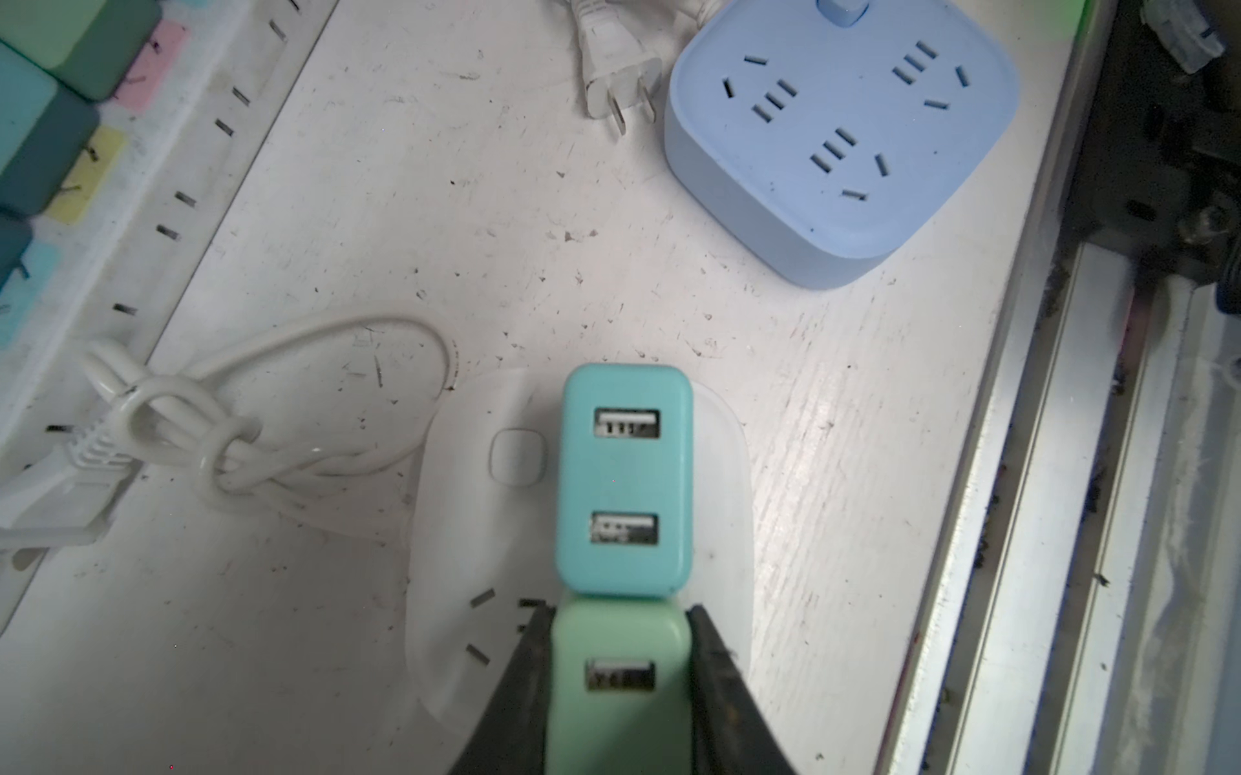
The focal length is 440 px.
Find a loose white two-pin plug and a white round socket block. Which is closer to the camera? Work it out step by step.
Loose white two-pin plug: pixel (615, 88), depth ≈ 16.9 cm
White round socket block: pixel (470, 537), depth ≈ 12.5 cm
Comparison: 12.5 < 16.9
Answer: white round socket block
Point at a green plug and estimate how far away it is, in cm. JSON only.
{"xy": [618, 670], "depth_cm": 7.8}
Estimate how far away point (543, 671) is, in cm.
7.6
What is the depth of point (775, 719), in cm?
14.3
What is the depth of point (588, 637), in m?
0.078
